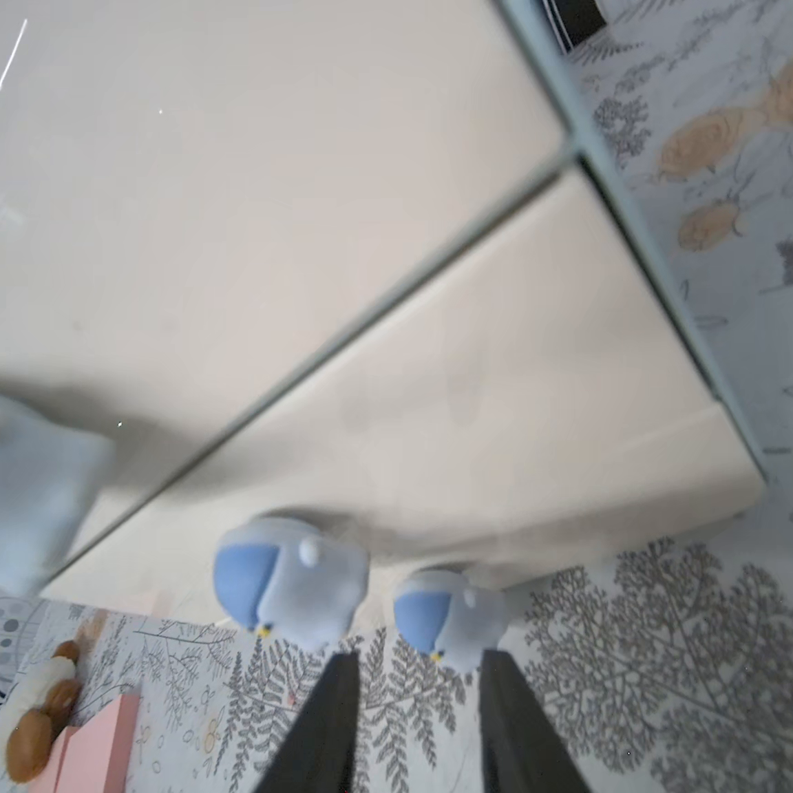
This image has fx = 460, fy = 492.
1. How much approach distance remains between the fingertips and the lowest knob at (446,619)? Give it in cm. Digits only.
2.5
